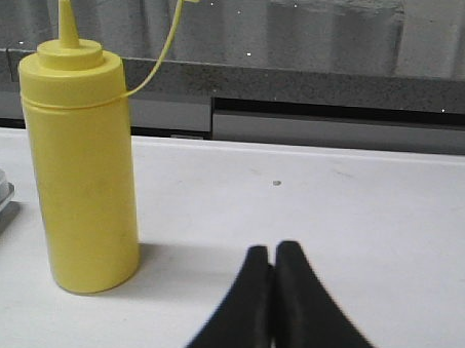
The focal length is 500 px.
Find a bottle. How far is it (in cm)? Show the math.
Location: (76, 112)
Endpoints: (31, 151), (129, 137)
Apparent size = √((129 - 31)² + (151 - 137)²) = 99 px
Physical size ≈ 5.9 cm
Distance from the camera = focal length · physical size / apparent size = 500 · 5.9 / 99 = 29.8 cm
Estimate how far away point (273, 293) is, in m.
0.091
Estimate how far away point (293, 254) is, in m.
0.107
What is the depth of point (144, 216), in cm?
45.0
